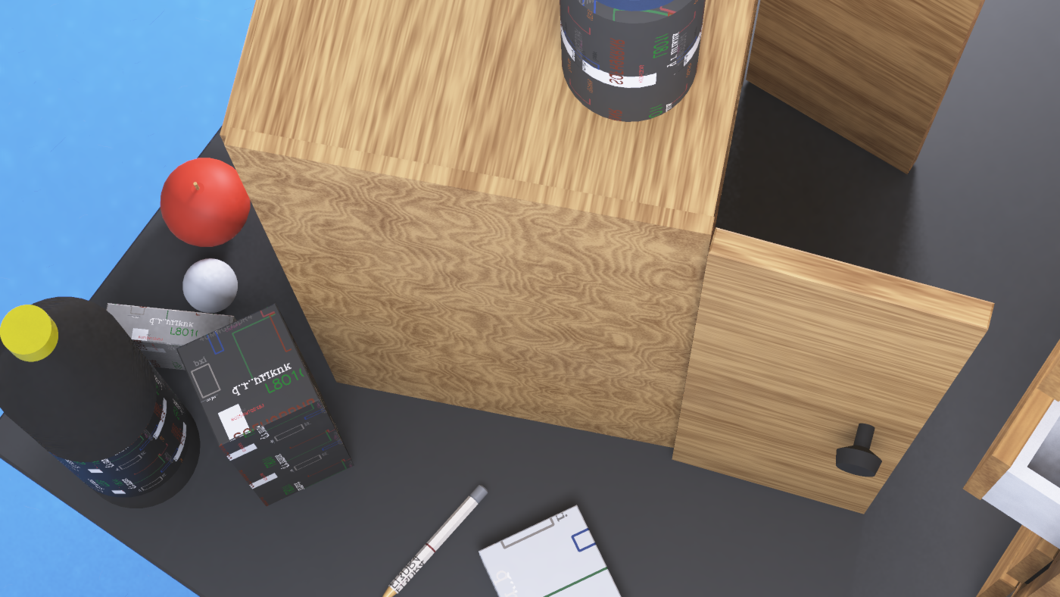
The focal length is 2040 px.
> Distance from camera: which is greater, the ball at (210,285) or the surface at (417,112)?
ball at (210,285)
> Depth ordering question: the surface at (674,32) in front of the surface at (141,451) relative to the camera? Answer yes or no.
Yes.
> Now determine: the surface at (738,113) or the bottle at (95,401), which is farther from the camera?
surface at (738,113)
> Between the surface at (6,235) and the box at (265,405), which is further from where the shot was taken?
surface at (6,235)
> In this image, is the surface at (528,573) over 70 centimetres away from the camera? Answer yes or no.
Yes.
